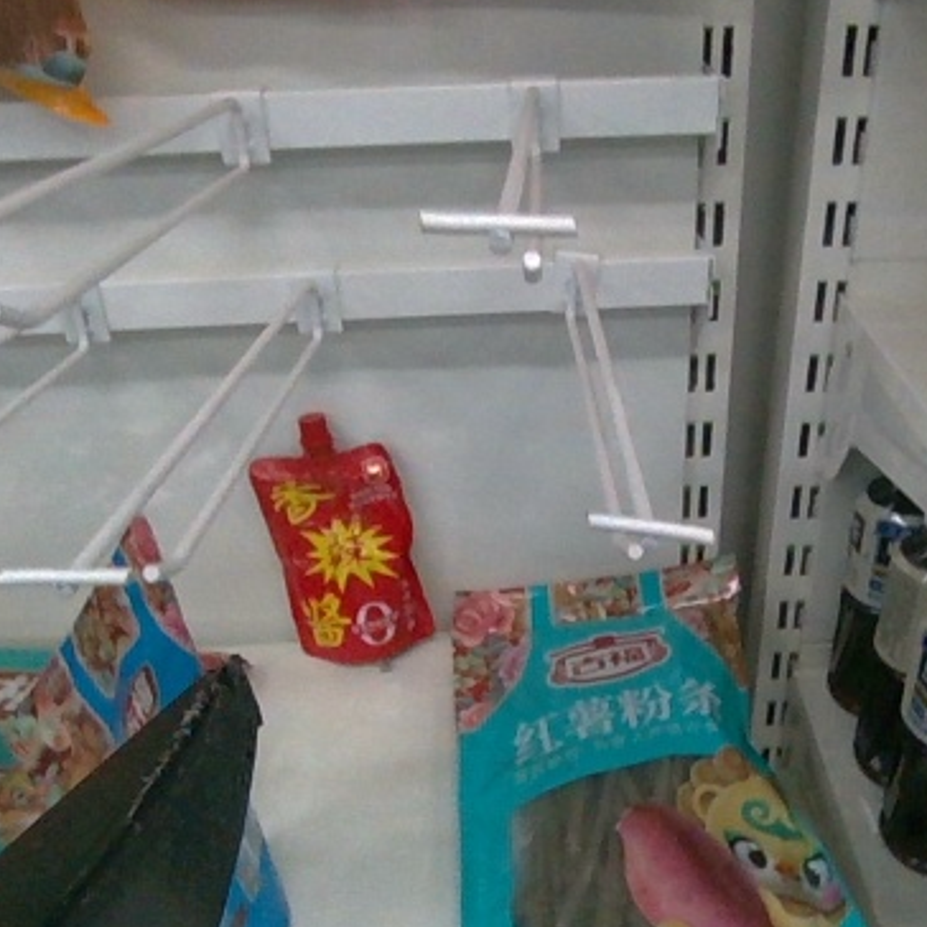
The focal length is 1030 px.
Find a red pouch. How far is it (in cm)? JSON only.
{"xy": [339, 569], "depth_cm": 67.3}
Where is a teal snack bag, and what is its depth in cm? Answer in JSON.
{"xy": [660, 836], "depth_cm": 50.5}
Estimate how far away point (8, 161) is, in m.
0.534
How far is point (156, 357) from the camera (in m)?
0.609
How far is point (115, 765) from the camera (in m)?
0.082
